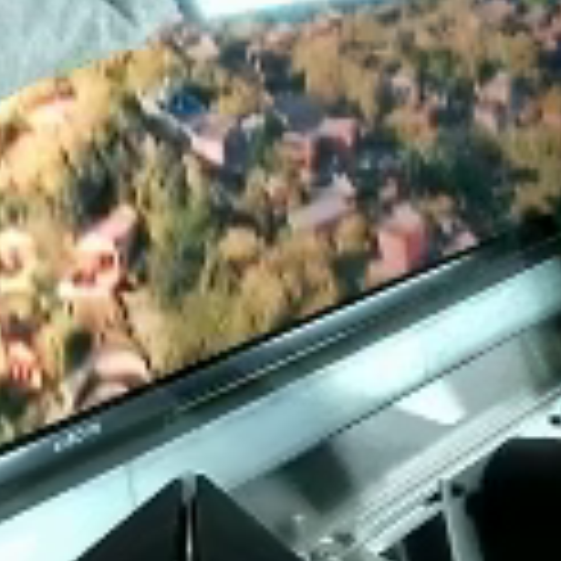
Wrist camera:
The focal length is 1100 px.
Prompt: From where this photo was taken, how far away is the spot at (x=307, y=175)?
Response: Approx. 66 cm

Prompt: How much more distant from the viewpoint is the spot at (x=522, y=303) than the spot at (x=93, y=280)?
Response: Approx. 26 cm

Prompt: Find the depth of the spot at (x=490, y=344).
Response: Approx. 77 cm

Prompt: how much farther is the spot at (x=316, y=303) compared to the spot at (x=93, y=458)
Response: Approx. 13 cm

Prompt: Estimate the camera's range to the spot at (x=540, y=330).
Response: Approx. 82 cm

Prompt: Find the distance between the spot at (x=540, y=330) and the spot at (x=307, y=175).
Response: Approx. 25 cm

